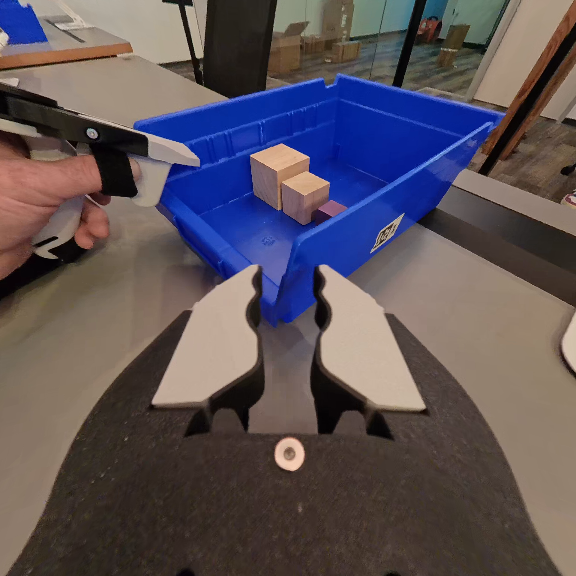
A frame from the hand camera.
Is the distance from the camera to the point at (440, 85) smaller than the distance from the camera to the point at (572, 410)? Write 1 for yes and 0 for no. 0
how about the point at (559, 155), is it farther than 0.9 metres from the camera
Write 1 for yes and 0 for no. 1
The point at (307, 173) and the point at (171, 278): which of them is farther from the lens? point at (307, 173)
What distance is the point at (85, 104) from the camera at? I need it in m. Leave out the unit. 0.673
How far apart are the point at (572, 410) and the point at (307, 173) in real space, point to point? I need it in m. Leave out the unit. 0.302
